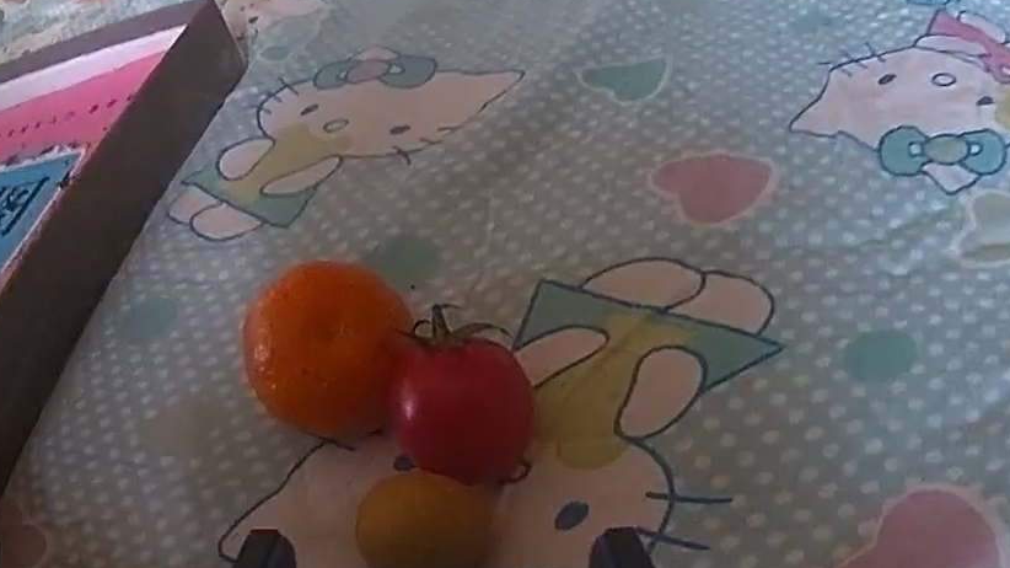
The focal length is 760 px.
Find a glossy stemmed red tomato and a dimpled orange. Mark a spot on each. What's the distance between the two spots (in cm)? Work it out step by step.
Glossy stemmed red tomato: at (463, 410), depth ≈ 15.0 cm
Dimpled orange: at (326, 360), depth ≈ 16.2 cm
Offset in the image plane ≈ 3.1 cm
Depth offset = 16.2 - 15.0 = 1.2 cm
Total distance = √(offset in the image plane² + depth offset²) = √(3.1² + 1.2²) = 3.3 cm
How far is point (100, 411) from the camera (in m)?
0.202
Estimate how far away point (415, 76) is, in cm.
26.8
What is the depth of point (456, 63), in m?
0.267
